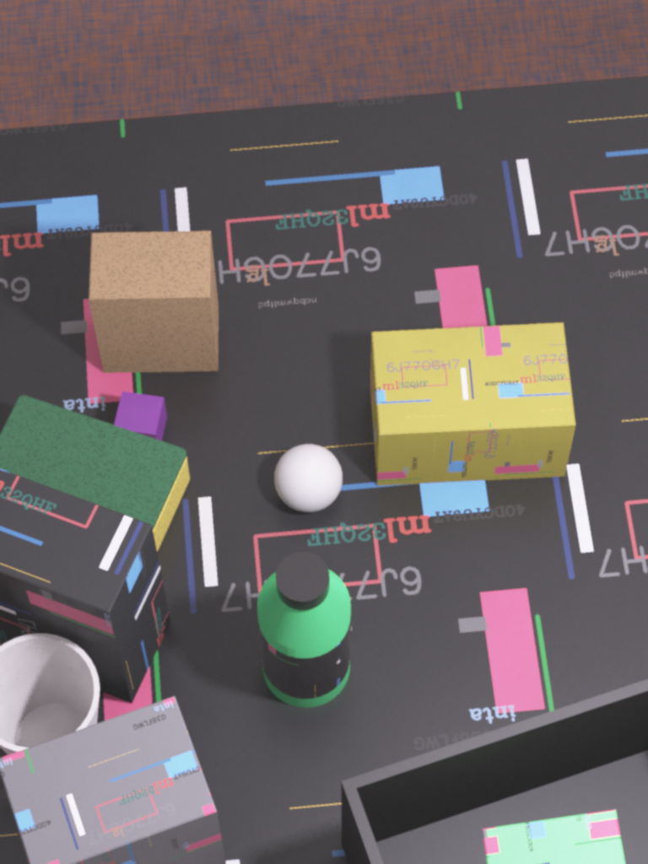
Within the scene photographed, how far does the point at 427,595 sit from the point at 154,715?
26.8cm

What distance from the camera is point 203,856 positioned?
1142 millimetres

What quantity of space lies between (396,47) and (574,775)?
1211 millimetres

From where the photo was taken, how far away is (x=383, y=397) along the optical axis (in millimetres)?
1302

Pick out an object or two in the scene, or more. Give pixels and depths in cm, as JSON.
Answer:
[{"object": "box", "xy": [154, 301], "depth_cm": 131.4}, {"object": "block", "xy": [142, 414], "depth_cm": 135.0}]

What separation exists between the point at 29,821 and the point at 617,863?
0.318 metres

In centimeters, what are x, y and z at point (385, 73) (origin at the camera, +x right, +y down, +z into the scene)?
(6.6, -38.5, 228.5)

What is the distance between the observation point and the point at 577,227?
1.444 metres

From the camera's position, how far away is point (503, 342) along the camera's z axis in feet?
4.329

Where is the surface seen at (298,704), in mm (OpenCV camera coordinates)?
(-16, 165, 1285)

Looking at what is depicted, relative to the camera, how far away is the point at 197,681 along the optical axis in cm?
129.6

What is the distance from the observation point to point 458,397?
4.271 feet

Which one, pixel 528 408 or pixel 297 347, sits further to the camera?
pixel 297 347

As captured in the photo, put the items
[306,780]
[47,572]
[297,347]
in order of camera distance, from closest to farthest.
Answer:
[47,572] → [306,780] → [297,347]

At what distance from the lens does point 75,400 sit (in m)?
1.386

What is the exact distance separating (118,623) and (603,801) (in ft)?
1.014

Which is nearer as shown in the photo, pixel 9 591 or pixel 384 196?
pixel 9 591

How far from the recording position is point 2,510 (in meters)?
1.189
